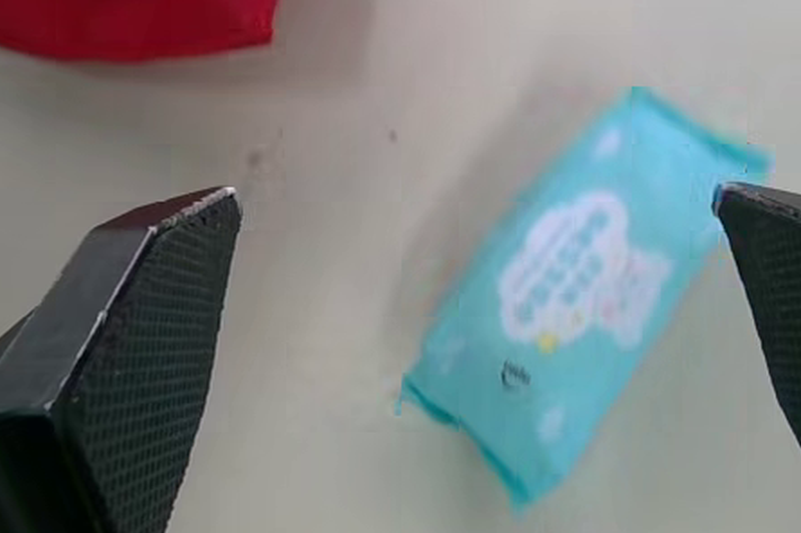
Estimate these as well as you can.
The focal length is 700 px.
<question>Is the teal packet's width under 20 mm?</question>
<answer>Nope</answer>
